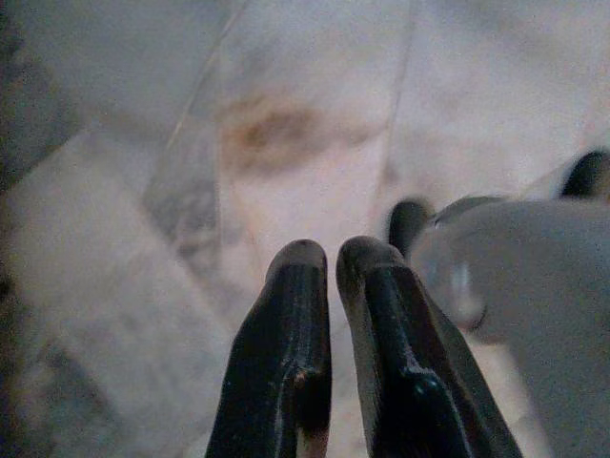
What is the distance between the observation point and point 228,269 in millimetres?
639

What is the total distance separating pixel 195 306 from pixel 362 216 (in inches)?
12.56

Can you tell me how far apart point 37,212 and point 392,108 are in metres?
0.651

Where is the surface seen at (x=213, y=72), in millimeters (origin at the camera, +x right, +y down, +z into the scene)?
(-142, -241, 590)

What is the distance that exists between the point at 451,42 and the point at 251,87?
11.96 inches

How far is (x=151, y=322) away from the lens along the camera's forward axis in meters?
0.671

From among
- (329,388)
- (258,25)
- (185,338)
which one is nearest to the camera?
(329,388)

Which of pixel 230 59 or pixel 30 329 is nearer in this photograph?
pixel 230 59

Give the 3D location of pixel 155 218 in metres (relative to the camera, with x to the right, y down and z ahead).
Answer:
(-0.248, -0.016, 0.636)

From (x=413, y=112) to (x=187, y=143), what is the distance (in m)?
0.354

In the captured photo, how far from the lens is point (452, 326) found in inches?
2.62

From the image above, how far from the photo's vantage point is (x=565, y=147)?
574 mm

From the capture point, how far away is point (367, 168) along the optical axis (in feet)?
1.964

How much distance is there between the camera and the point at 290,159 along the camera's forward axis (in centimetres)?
60.5

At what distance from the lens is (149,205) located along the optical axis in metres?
0.634

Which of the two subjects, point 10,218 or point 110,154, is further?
point 10,218

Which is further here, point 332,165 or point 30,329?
point 30,329

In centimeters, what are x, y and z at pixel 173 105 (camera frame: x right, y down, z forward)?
(-20.7, -19.3, 60.2)

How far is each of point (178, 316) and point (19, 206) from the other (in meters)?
0.374

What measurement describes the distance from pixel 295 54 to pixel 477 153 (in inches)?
12.33

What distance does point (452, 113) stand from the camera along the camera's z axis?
1.890 feet

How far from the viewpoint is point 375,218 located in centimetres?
61.0

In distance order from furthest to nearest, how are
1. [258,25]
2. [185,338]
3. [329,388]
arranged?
[185,338], [258,25], [329,388]
